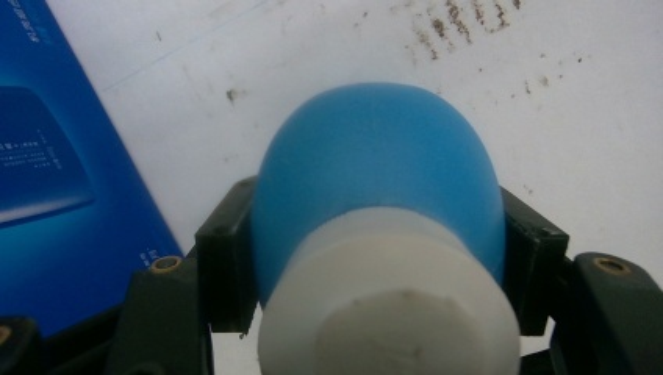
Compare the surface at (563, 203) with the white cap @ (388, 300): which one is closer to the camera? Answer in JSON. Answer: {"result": "white cap @ (388, 300)"}
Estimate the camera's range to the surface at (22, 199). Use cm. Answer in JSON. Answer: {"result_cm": 15.4}
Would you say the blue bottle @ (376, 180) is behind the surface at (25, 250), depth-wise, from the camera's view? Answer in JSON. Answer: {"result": false}
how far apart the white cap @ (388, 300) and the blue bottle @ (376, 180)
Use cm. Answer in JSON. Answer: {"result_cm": 2.8}
